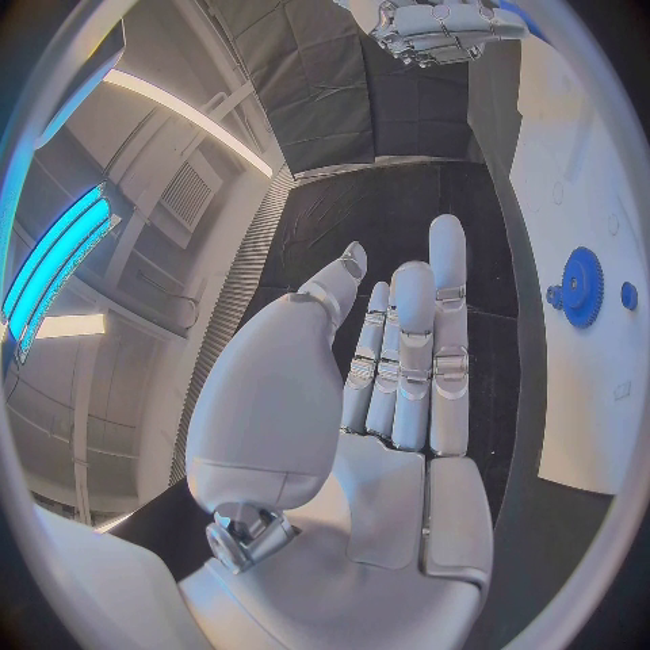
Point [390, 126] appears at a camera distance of 0.783 meters.
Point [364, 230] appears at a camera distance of 0.853 meters.
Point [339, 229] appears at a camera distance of 0.916 meters.
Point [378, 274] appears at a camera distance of 0.770 meters.
